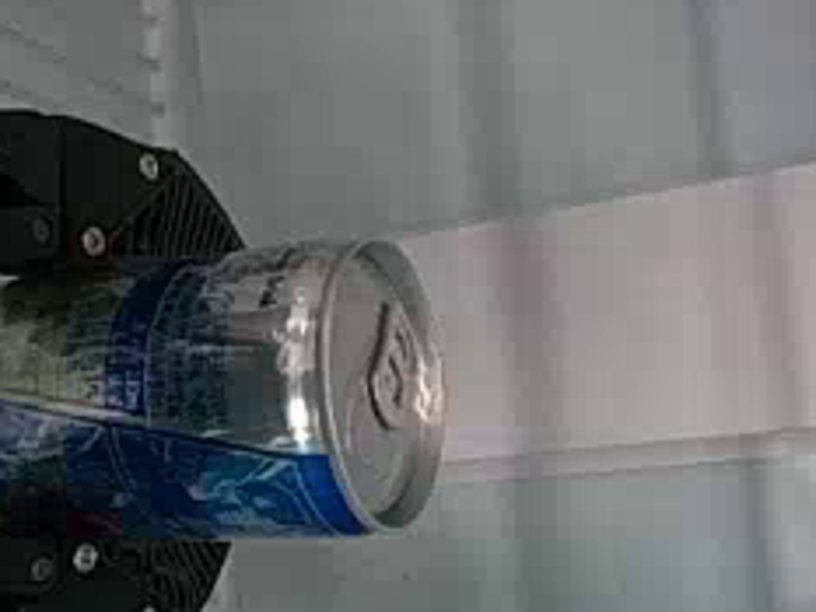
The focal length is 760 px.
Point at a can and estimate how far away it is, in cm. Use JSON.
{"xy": [201, 400], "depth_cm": 12.1}
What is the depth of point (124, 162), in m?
0.145
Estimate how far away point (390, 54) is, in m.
0.294
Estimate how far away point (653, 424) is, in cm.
25.3
